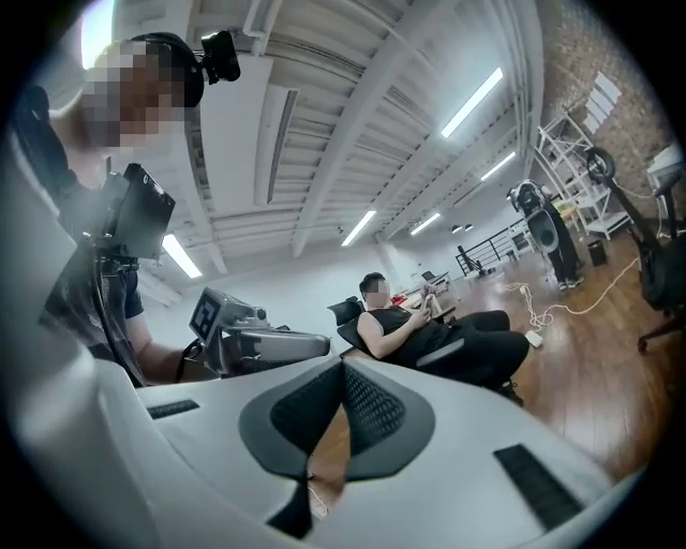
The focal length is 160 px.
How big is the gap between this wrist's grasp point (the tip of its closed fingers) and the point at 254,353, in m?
0.12

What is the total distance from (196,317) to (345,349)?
12.359 ft

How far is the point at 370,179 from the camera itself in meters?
2.74

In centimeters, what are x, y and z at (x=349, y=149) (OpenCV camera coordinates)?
(7.6, -144.1, 161.9)

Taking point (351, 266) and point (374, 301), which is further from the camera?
point (351, 266)

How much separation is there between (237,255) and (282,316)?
5.405 feet

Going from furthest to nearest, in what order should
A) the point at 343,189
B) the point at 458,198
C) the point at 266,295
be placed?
the point at 458,198
the point at 266,295
the point at 343,189

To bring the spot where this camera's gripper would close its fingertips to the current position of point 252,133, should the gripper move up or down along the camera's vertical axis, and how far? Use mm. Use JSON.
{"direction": "up", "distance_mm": 1231}

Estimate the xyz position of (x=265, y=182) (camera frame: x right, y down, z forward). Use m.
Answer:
(-0.880, -1.011, 1.574)

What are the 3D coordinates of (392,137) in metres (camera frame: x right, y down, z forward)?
(0.740, -2.024, 1.947)

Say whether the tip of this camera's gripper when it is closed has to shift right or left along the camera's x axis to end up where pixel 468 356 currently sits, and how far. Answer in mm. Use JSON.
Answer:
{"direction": "right", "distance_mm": 555}

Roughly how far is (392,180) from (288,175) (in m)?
2.05

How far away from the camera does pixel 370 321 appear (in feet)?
3.18

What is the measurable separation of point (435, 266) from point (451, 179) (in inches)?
104.22

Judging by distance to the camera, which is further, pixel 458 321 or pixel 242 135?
pixel 242 135

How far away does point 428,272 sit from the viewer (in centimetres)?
471.7

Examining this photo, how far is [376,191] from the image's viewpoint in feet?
10.43

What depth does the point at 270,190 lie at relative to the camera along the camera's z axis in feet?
5.66

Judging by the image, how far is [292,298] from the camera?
3407 millimetres

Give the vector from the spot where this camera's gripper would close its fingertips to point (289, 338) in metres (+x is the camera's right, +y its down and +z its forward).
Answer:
(-0.053, 0.021, 0.063)

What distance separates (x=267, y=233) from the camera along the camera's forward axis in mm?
2939

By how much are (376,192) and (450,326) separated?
3.16 metres

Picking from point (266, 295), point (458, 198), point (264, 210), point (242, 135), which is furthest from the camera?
point (458, 198)

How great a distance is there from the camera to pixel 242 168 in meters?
1.27

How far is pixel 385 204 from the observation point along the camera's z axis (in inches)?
128.60

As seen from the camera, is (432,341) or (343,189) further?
(343,189)

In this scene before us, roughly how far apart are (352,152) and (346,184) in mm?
664
